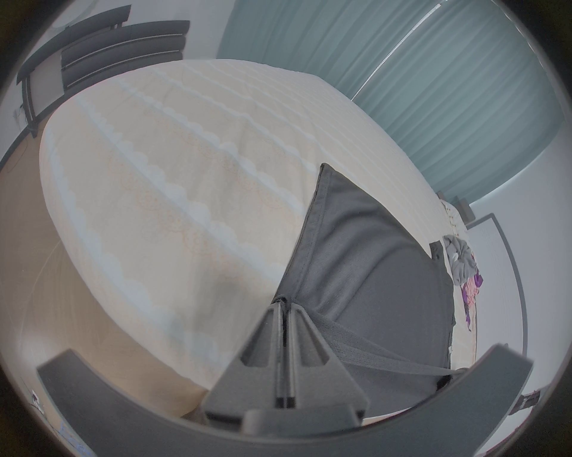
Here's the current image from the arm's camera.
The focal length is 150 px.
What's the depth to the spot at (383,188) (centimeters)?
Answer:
31.3 centimeters.
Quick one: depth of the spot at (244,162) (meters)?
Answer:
0.160 meters.
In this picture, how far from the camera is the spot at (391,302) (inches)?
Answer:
6.8 inches.
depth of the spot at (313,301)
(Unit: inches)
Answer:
4.9 inches.
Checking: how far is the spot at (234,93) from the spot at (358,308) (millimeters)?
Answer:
385 millimeters.
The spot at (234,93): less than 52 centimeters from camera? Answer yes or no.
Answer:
Yes.
